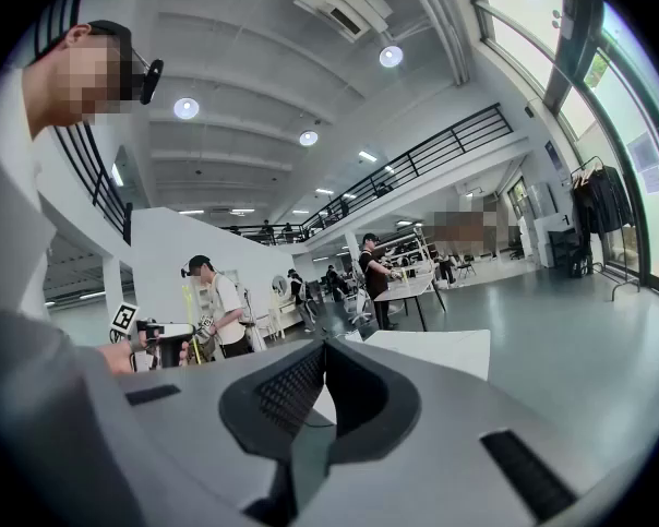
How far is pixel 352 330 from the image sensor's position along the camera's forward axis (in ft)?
9.837

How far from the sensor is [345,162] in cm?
572.1

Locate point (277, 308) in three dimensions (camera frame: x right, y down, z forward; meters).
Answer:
(-1.275, 1.104, 3.898)

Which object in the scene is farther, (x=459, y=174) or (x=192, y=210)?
(x=192, y=210)

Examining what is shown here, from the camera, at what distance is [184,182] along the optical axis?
5.005m

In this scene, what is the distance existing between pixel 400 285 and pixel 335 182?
22.184ft

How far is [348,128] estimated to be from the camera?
15.285ft

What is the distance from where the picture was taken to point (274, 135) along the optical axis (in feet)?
15.215

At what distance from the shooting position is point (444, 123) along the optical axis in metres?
2.759

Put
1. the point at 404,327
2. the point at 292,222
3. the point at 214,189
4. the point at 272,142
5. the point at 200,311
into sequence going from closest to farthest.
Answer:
the point at 404,327
the point at 200,311
the point at 272,142
the point at 214,189
the point at 292,222

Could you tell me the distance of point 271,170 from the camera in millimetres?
6341

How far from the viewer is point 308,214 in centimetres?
979.5

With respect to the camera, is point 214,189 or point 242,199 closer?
point 214,189

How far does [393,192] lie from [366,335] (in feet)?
11.257

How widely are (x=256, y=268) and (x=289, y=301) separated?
3.886ft

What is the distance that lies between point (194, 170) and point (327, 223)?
224.31 inches

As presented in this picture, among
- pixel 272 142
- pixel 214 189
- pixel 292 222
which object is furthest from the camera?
pixel 292 222

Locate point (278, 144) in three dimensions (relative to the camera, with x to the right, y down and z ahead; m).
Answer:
(-1.919, -4.500, 5.305)

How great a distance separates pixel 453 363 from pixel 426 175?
4.013 meters

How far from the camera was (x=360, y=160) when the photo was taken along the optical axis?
20.744 ft

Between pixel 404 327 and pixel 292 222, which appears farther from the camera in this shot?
pixel 292 222

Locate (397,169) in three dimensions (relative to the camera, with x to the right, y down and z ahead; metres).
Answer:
(1.923, -2.644, 4.093)

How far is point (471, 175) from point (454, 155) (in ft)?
2.333
